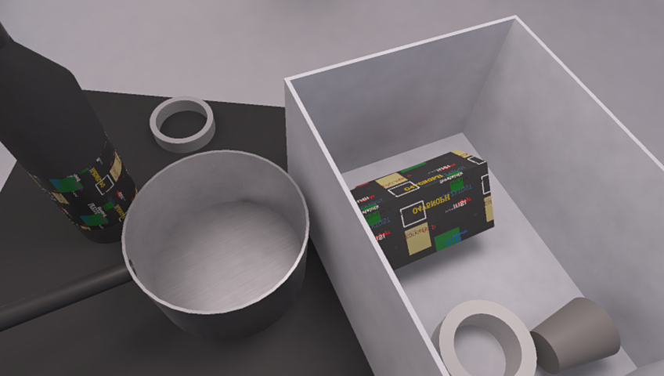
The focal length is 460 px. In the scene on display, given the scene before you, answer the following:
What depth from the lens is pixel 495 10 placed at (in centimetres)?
208.9

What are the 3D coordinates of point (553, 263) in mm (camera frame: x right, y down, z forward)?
(300, 102, 627)

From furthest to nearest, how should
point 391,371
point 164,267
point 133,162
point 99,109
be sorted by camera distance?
point 99,109 > point 133,162 > point 164,267 > point 391,371

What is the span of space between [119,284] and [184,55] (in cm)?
153.3

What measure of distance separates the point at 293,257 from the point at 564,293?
358 millimetres

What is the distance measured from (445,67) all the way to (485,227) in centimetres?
20.6

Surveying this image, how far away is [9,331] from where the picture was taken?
0.54m

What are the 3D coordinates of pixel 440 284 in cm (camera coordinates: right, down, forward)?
(14.1, 12.6, 60.1)

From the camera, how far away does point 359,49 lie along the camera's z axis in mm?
1899

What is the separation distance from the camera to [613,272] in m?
0.54

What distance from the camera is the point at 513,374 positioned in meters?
0.51

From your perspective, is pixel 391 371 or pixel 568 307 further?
pixel 568 307

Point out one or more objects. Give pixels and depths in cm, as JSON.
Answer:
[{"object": "pot", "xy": [203, 248], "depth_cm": 60.8}, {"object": "cup", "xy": [575, 337], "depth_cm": 50.9}]

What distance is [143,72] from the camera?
1.76m

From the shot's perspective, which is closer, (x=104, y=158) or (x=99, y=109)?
(x=104, y=158)

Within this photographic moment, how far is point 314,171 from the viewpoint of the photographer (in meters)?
0.49

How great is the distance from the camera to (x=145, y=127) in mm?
714

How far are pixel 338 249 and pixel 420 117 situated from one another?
25.1cm
